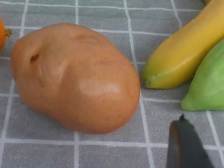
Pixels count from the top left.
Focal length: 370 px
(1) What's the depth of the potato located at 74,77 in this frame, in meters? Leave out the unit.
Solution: 0.219
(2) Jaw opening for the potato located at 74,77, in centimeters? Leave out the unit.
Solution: 8.9
